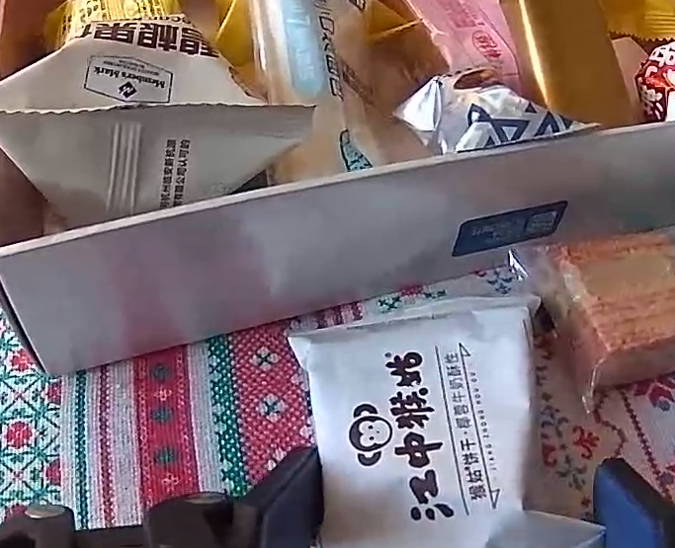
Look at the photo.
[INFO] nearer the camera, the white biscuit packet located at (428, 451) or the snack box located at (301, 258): white biscuit packet
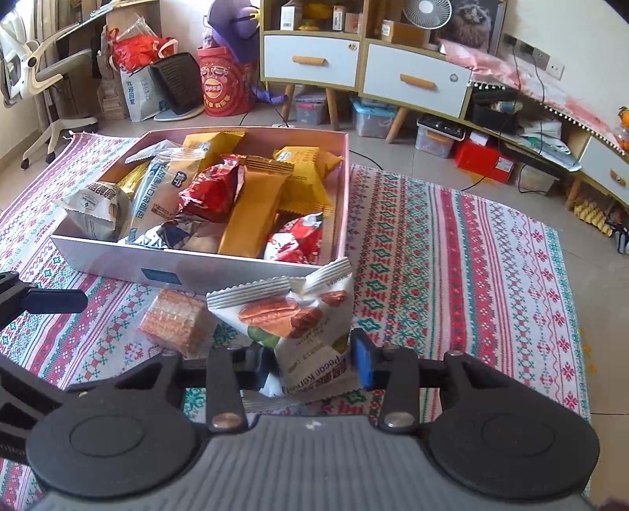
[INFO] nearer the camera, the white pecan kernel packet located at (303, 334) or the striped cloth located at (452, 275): white pecan kernel packet
